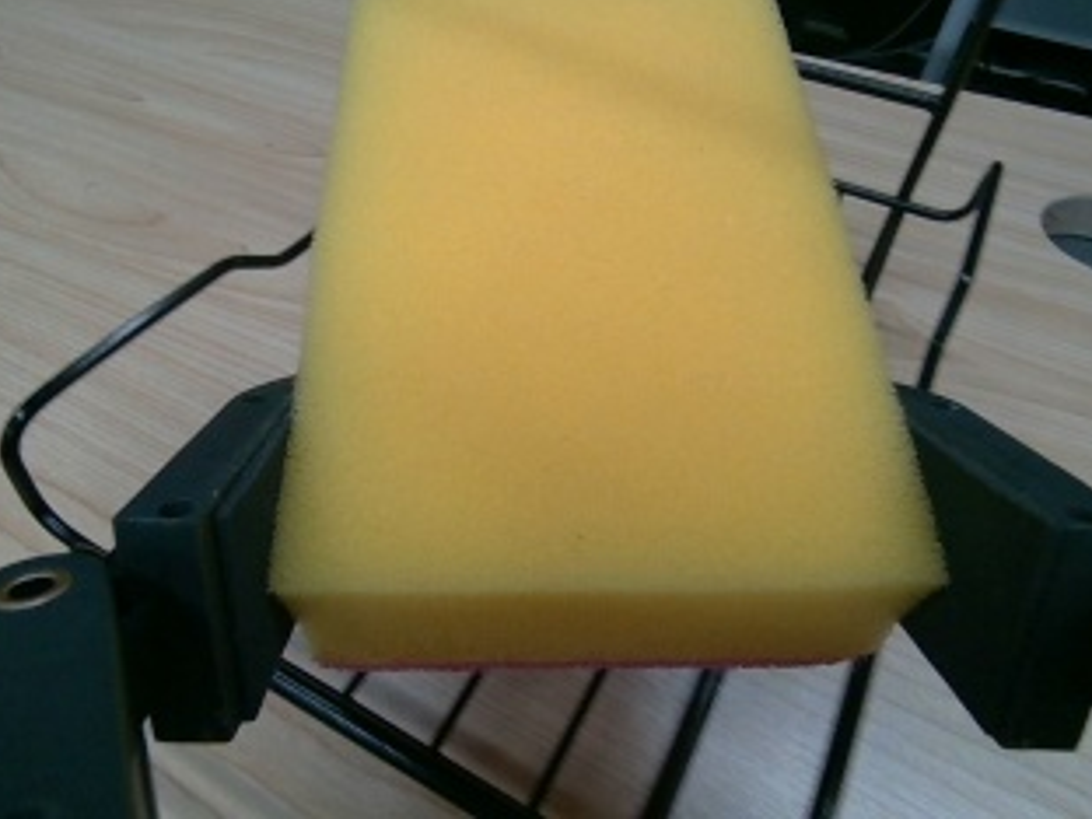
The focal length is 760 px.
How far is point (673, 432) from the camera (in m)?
0.077
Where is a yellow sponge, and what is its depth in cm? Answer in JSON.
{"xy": [600, 477], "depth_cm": 7.4}
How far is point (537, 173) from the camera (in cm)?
9.2
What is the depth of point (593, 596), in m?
0.070
